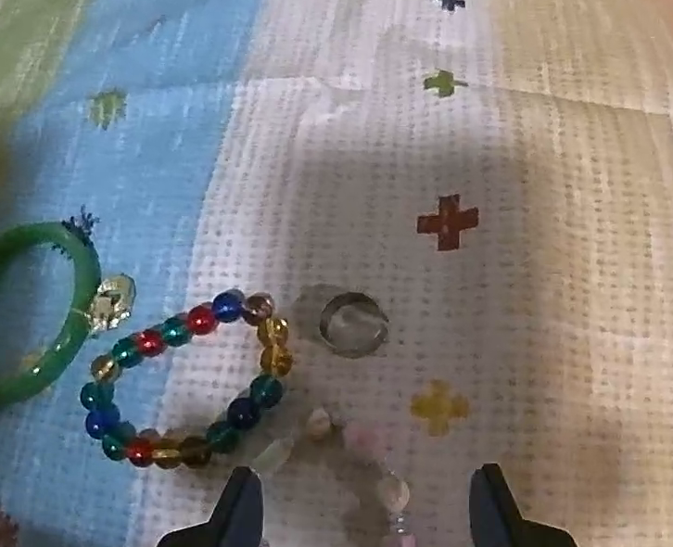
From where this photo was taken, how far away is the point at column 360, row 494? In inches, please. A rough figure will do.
6 in
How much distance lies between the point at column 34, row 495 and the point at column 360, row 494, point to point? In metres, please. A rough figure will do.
0.11 m
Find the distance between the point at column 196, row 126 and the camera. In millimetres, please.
218 mm
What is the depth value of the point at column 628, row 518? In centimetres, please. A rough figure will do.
13 cm
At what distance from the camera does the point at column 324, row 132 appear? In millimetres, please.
204 mm
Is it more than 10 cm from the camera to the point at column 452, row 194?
Yes
